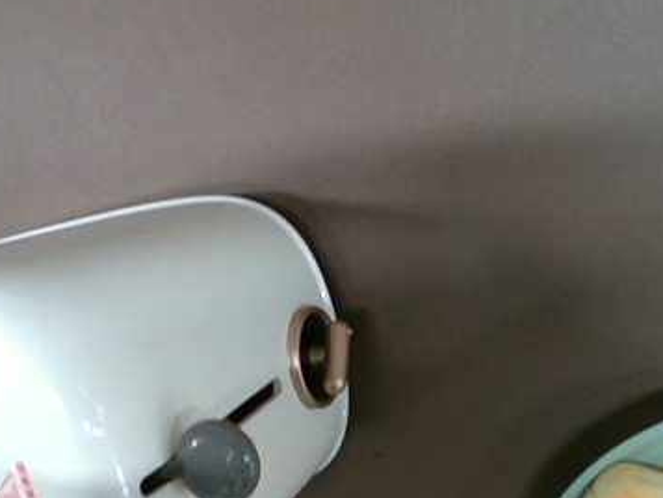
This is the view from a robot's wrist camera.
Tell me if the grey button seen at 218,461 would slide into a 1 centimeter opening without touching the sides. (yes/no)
no
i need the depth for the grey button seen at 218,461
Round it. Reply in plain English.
The range from the camera to the grey button seen at 218,461 is 19 centimeters.
